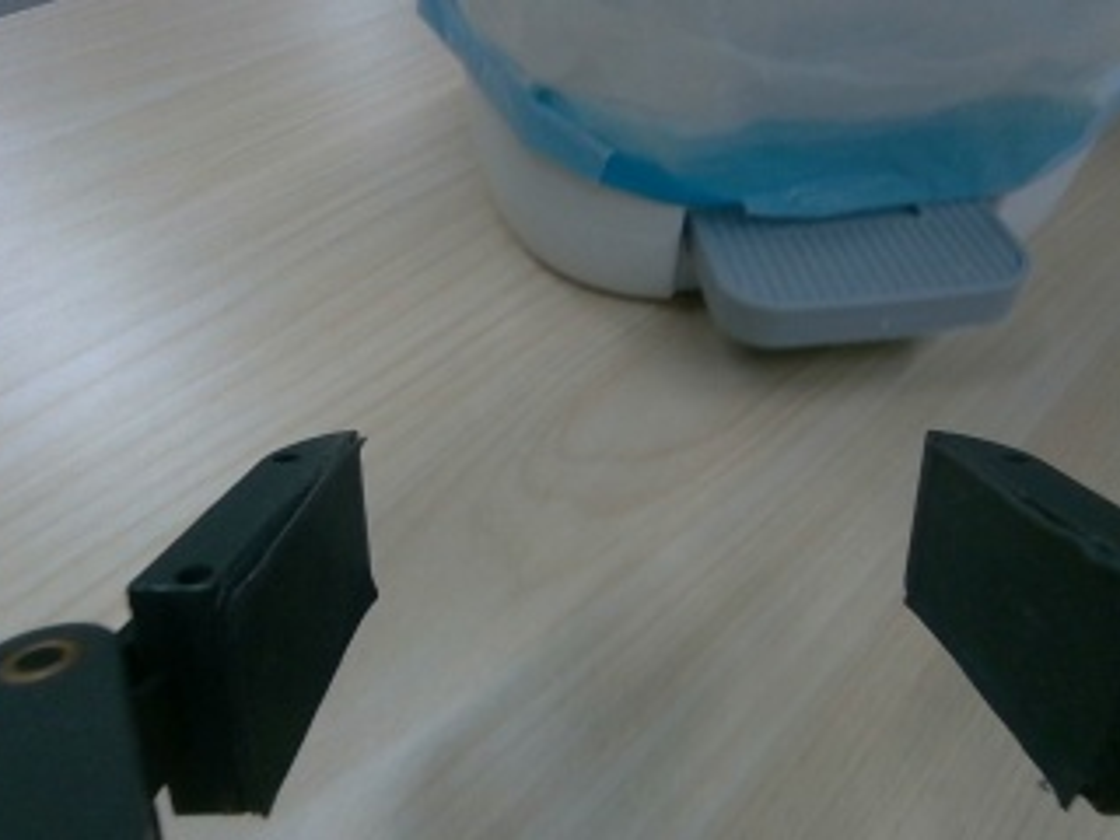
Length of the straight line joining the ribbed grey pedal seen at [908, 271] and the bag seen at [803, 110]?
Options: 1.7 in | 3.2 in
1.7 in
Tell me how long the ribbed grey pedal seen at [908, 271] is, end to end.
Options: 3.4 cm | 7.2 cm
7.2 cm
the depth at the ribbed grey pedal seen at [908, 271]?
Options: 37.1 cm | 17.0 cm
17.0 cm
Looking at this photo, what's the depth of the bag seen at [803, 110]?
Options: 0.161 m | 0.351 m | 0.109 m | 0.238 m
0.161 m
